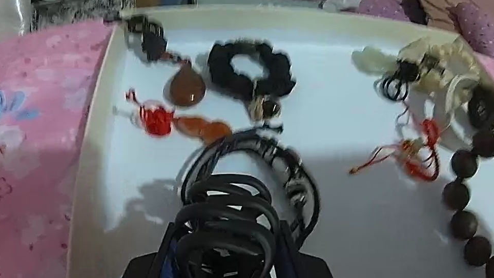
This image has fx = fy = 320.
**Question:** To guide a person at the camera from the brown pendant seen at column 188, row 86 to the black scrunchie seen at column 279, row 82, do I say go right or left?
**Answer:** Right.

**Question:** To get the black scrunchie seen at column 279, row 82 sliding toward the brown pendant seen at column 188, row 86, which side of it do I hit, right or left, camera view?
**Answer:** Right.

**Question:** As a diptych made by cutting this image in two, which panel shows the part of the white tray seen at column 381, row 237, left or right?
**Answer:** Right.

